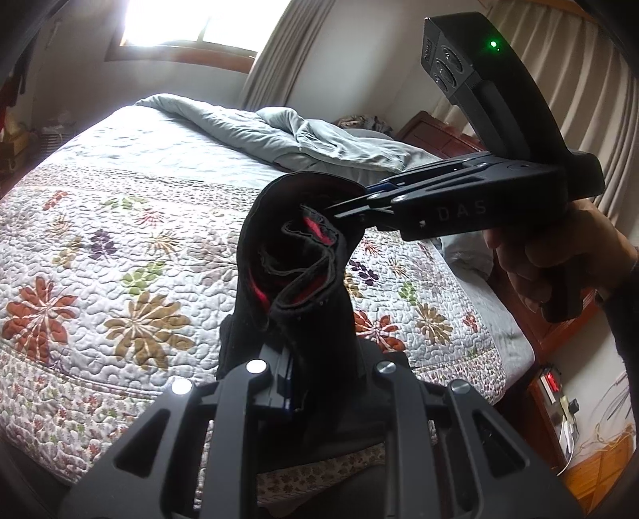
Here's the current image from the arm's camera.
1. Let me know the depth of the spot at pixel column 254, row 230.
That's 13.2 centimeters.
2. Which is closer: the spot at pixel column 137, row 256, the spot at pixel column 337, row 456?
The nearer one is the spot at pixel column 337, row 456.
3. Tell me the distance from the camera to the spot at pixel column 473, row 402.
Approximately 6.2 centimeters.
